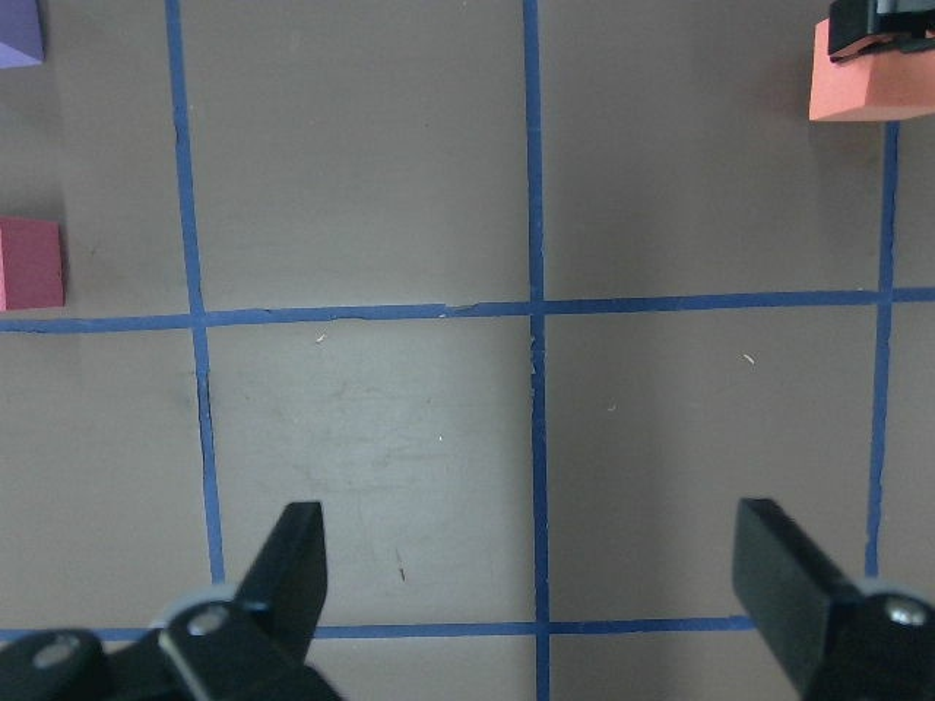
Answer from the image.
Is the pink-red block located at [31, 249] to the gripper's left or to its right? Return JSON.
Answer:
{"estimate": "left"}
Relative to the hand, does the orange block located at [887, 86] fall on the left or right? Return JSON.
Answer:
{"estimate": "right"}
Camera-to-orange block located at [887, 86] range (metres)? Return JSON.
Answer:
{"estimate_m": 0.394}
